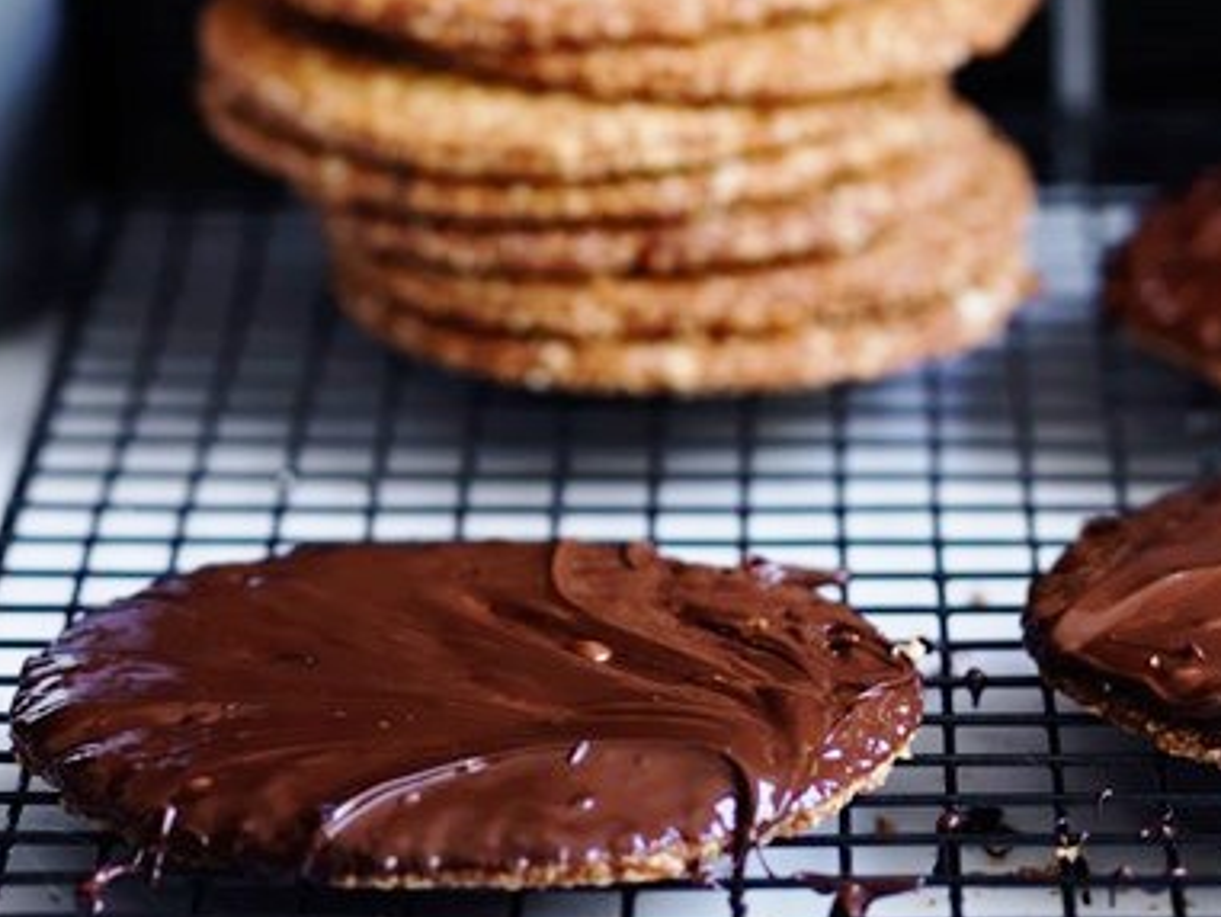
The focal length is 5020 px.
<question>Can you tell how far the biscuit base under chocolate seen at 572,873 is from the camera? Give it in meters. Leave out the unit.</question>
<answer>0.566</answer>
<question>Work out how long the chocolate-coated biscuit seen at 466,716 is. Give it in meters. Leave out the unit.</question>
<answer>0.108</answer>
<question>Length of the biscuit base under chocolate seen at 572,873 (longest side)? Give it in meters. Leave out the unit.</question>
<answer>0.094</answer>
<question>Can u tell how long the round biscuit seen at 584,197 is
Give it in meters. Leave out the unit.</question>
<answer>0.103</answer>
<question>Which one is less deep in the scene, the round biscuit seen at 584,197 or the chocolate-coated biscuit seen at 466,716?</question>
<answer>chocolate-coated biscuit</answer>
